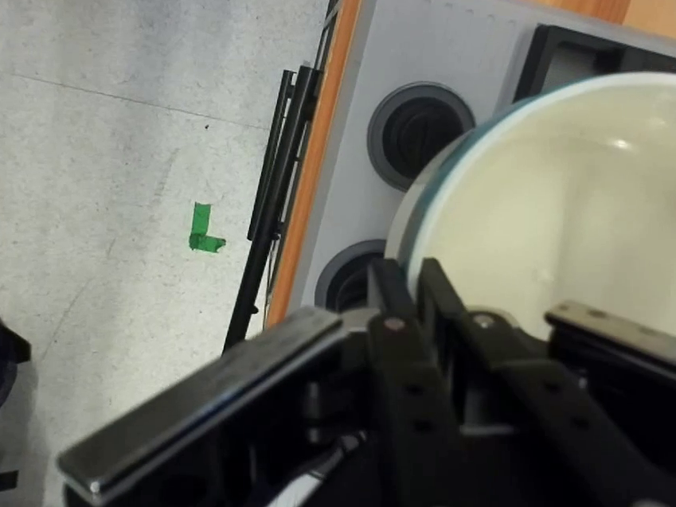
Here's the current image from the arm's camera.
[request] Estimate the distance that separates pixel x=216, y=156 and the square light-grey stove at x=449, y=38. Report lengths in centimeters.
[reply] It comes to 66.5 centimeters.
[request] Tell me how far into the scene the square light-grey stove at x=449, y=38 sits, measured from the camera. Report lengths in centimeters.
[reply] Depth: 25.4 centimeters.
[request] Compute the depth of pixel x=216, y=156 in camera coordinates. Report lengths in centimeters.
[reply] Close to 87.5 centimeters.
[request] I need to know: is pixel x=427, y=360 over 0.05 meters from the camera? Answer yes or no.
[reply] yes
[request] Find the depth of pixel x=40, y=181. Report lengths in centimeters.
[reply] It's about 87.1 centimeters away.
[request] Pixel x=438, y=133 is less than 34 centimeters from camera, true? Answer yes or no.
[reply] yes
